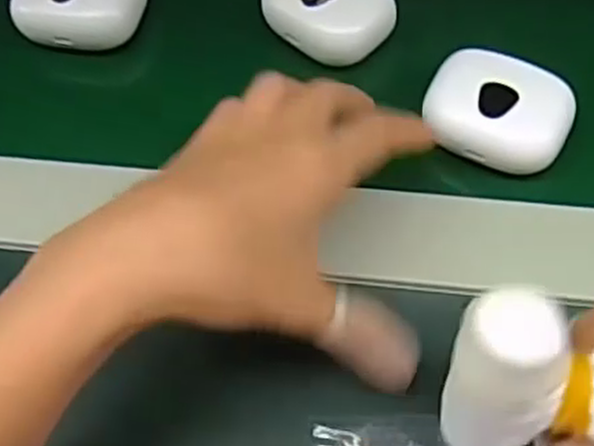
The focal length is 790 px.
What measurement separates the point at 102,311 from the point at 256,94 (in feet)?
0.363

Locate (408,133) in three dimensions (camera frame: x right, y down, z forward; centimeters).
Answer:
(4.2, -3.3, 29.2)

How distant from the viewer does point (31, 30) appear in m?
0.375

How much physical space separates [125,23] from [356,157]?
167 mm

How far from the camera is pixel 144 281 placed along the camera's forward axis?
0.215 meters

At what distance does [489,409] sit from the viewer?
0.682 feet

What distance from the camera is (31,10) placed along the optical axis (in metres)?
0.372

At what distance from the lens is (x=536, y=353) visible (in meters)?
0.197

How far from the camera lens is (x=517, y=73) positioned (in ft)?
1.046

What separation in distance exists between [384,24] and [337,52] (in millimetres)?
27

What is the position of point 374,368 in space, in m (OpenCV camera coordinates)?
(0.026, 0.048, 0.265)

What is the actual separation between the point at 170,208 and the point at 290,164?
0.042 meters

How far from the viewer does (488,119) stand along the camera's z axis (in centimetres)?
31.3

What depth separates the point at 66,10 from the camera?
1.206ft

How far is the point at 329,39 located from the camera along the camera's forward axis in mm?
349

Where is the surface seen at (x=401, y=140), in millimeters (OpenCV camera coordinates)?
(38, -30, 288)

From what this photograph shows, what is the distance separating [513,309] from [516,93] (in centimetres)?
14.0

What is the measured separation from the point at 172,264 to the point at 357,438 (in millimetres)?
103
